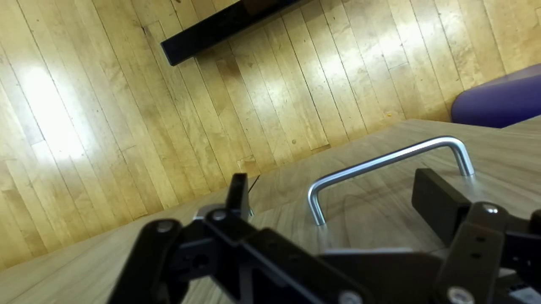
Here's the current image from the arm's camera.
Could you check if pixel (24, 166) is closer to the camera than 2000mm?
Yes.

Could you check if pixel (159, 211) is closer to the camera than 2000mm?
Yes.

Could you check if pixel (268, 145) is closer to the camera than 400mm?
No.

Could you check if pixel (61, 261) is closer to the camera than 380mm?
No.

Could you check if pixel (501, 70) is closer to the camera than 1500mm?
Yes.

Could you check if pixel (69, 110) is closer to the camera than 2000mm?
Yes.

